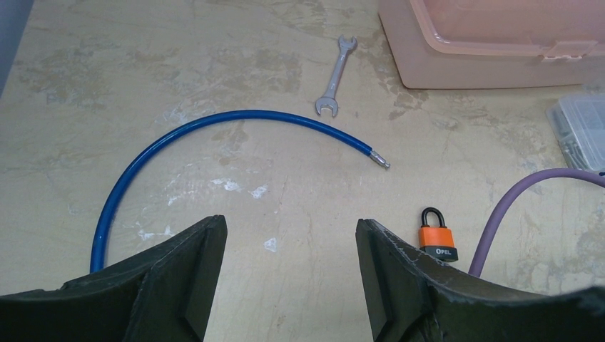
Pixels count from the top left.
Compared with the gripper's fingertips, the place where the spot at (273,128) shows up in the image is higher.
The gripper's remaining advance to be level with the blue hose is 244 millimetres.
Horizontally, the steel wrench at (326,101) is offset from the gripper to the right.
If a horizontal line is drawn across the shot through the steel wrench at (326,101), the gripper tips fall below it.
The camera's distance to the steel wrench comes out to 464 millimetres.
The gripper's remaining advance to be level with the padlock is 120 millimetres.
